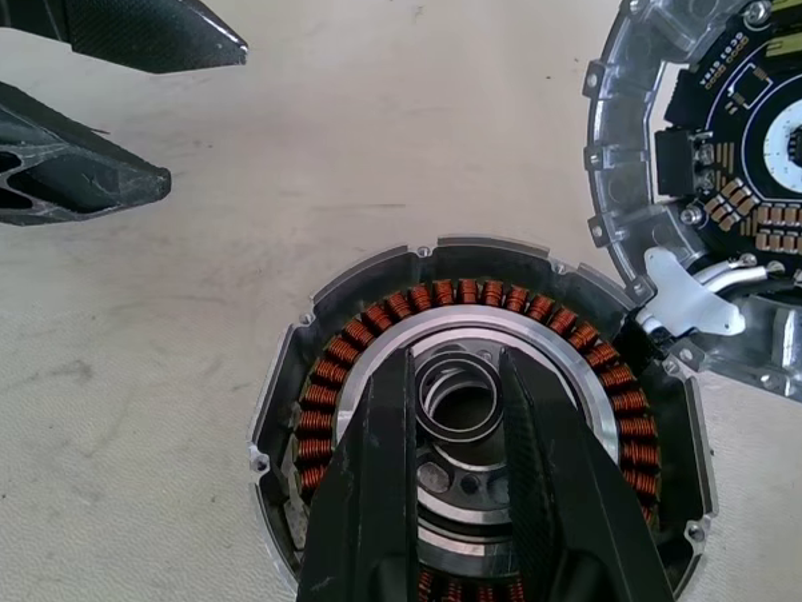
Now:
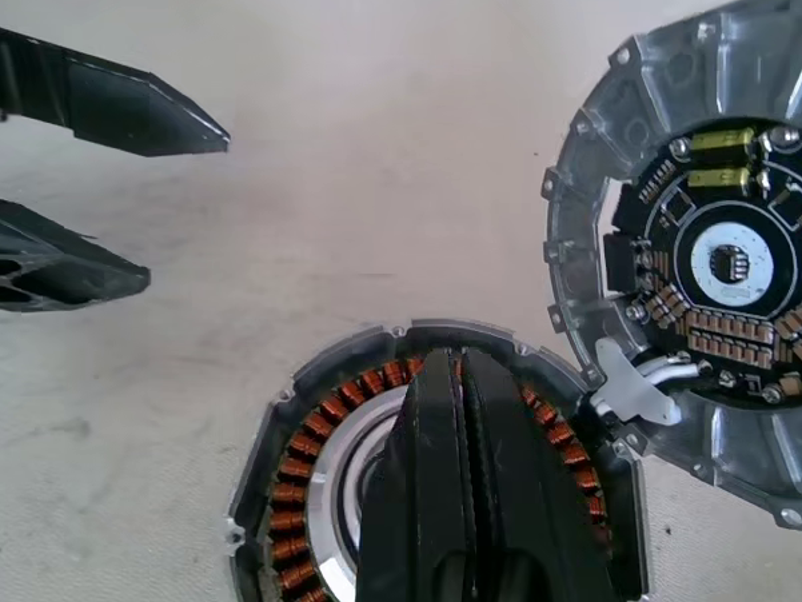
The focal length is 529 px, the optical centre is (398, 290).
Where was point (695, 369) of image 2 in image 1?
[763, 271]
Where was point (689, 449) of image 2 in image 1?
[754, 359]
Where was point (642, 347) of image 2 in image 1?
[698, 254]
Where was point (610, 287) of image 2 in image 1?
[661, 191]
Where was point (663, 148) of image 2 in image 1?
[734, 19]
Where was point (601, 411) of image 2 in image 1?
[649, 328]
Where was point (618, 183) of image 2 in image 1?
[675, 68]
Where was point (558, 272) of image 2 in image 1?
[600, 180]
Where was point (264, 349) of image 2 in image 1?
[274, 283]
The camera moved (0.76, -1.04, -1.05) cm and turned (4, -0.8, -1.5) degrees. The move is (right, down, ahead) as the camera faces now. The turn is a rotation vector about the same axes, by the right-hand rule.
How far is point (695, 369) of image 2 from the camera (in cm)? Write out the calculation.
Same point in image 1: (763, 271)
Lens distortion: small
With the camera's turn undone = (763, 271) rotated by (-4, 0.8, 1.5) degrees = (774, 318)
Parallax in x = 774 - 695 = 79 px
Pixels from centre = 774 - 398 = 376 px
Depth = (focal length · move right - pixels from centre · move ahead) / parallax = (529 · 0.76 - 376 · (-1.05)) / 79 = (402.04 - (-394.8)) / 79 = 796.84 / 79 = 10.1 cm
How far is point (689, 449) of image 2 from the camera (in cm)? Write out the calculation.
Same point in image 1: (754, 359)
Lens distortion: small
With the camera's turn undone = (754, 359) rotated by (-4, 0.8, 1.5) degrees = (767, 407)
Parallax in x = 767 - 689 = 78 px
Pixels from centre = 767 - 398 = 369 px
Depth = (focal length · move right - pixels from centre · move ahead) / parallax = (529 · 0.76 - 369 · (-1.05)) / 78 = (402.04 - (-387.45)) / 78 = 789.49 / 78 = 10.1 cm
